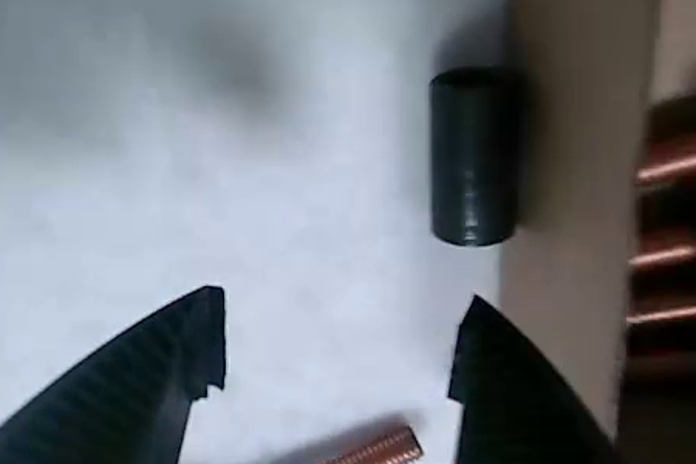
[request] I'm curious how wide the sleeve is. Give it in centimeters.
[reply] 1.9
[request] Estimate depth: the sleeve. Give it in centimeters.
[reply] 14.4
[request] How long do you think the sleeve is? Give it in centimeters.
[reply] 3.8
